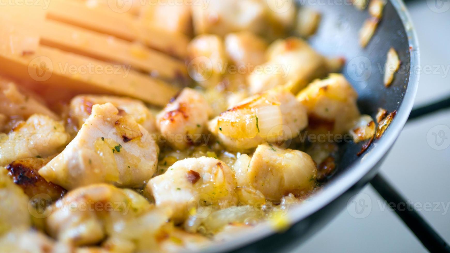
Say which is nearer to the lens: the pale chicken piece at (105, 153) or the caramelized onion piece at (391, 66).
The pale chicken piece.
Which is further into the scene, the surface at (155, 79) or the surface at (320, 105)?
The surface at (155, 79).
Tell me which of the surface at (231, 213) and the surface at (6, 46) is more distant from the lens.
The surface at (6, 46).
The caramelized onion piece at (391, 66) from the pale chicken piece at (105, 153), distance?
4 in.
